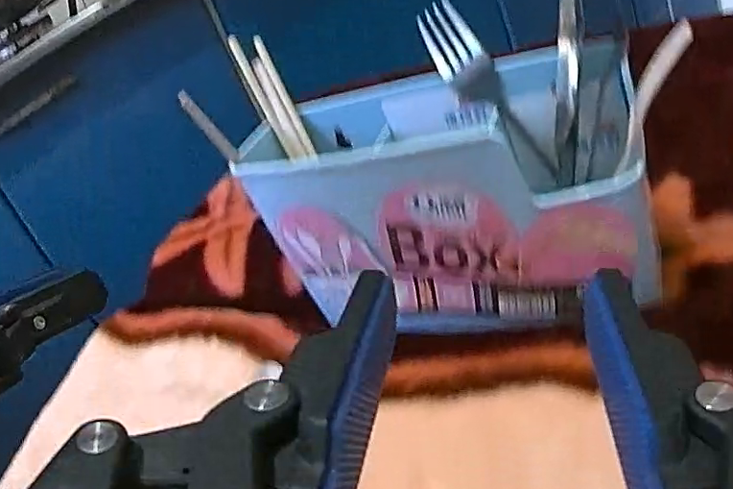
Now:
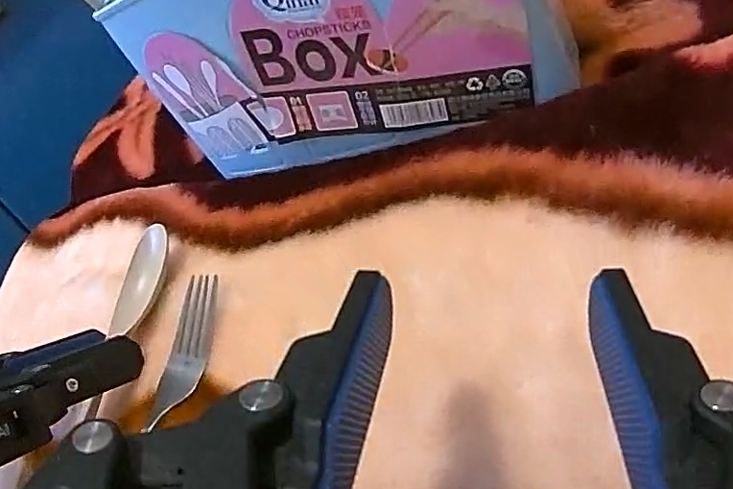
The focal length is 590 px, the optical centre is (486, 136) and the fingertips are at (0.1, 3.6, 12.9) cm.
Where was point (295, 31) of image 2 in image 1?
[438, 231]
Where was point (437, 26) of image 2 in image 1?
[562, 245]
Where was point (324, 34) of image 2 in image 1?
[464, 238]
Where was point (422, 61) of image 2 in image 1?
[544, 270]
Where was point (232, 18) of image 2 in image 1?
[381, 211]
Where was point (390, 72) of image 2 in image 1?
[514, 274]
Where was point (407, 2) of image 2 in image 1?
[542, 225]
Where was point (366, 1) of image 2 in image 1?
[508, 220]
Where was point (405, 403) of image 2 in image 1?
out of view
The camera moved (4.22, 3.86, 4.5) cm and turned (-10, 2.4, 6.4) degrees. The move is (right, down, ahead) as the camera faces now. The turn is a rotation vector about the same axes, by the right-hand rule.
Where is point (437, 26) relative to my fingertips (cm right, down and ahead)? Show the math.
Same point in image 1: (562, 245)
Lens distortion: small
Corrected for the turn = (562, 245) rotated by (10, -2.4, -6.4) degrees = (542, 133)
Disparity in y = 133 − 26 = 107 px
Pixels from centre = 133 − 136 = -3 px
Depth = (focal length × move down − pixels from centre × move ahead) / disparity = (590 × 3.86 − (-3) × 4.5) / 107 = (2277.4 − (-13.5)) / 107 = 2290.9 / 107 = 21.4 cm
Right of the camera = (x − centre x) × depth / focal length = (437 − 486) × 21.4 / 590 = -1.8 cm
Down from the camera = (y − centre y) × depth / focal length = (26 − 136) × 21.4 / 590 = -4.0 cm
From the fingertips = (right, down, depth) − fingertips = (-1.8, -4.0, 21.4) − (0.1, 3.6, 12.9) = (-1.9, -7.6, 8.5) cm
Between the fingers? no
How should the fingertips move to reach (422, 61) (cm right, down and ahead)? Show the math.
Same point in image 1: (544, 270)
Lens distortion: small
Corrected for the turn = (544, 270) rotated by (10, -2.4, -6.4) degrees = (527, 159)
Disparity in x = 527 − 422 = 105 px
Pixels from centre = 527 − 486 = 41 px
Depth = (focal length × move right − pixels from centre × move ahead) / disparity = (590 × 4.22 − 41 × 4.5) / 105 = (2489.8 − 184.5) / 105 = 2305.3 / 105 = 22.0 cm
Right of the camera = (x − centre x) × depth / focal length = (422 − 486) × 22.0 / 590 = -2.4 cm
Down from the camera = (y − centre y) × depth / focal length = (61 − 136) × 22.0 / 590 = -2.8 cm
From the fingertips = (right, down, depth) − fingertips = (-2.4, -2.8, 22.0) − (0.1, 3.6, 12.9) = (-2.5, -6.4, 9.1) cm
Between the fingers? no
